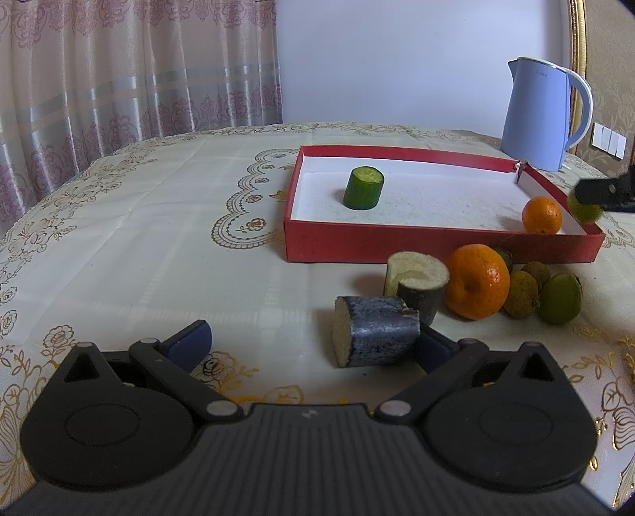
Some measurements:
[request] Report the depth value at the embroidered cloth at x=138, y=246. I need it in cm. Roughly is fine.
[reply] 23
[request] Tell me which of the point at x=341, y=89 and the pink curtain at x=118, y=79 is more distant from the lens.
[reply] point at x=341, y=89
